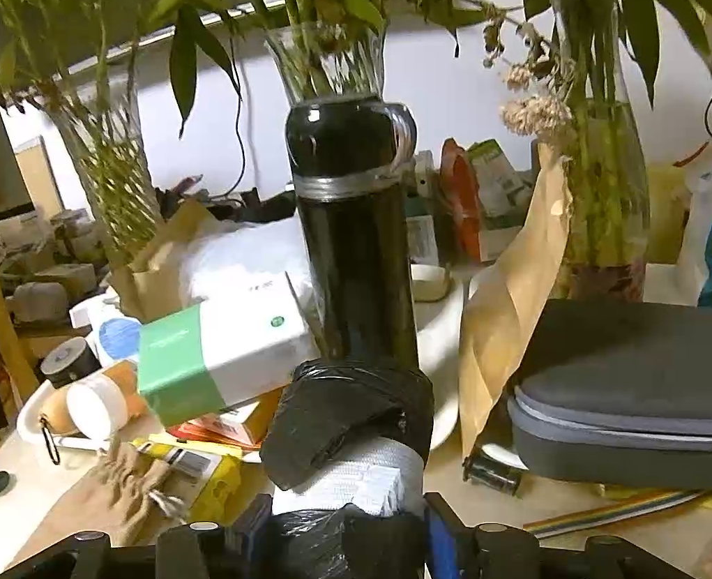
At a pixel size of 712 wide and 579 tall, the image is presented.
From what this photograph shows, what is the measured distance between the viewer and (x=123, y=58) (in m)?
0.46

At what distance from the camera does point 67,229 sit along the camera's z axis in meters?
1.03

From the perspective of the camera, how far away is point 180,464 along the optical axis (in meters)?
0.33

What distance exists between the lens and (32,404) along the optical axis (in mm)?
469

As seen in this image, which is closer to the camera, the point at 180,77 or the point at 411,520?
the point at 411,520

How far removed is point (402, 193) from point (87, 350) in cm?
37.0

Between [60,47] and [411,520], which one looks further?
[60,47]

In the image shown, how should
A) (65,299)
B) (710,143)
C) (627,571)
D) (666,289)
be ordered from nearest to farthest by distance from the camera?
(627,571), (666,289), (710,143), (65,299)

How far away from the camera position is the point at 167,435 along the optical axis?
40.6 cm

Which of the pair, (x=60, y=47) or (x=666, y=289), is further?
(x=666, y=289)

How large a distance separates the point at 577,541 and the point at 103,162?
0.54m

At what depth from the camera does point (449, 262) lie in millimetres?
733

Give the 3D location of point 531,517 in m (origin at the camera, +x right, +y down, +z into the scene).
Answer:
(0.113, 0.141, 0.298)

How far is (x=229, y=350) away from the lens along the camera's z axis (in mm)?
362

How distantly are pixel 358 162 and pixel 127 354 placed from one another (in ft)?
1.03

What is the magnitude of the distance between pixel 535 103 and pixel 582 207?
17.4 cm

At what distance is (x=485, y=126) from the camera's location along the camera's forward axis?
89.7 centimetres

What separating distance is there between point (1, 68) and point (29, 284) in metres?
0.56

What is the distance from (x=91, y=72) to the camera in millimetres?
446

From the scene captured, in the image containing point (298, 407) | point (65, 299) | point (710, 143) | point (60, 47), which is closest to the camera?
point (298, 407)

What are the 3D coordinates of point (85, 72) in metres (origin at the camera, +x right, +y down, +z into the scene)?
(-0.263, -0.228, 0.443)

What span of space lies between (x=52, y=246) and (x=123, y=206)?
676 mm

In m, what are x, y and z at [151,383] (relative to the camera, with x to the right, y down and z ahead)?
(-0.148, 0.064, 0.355)
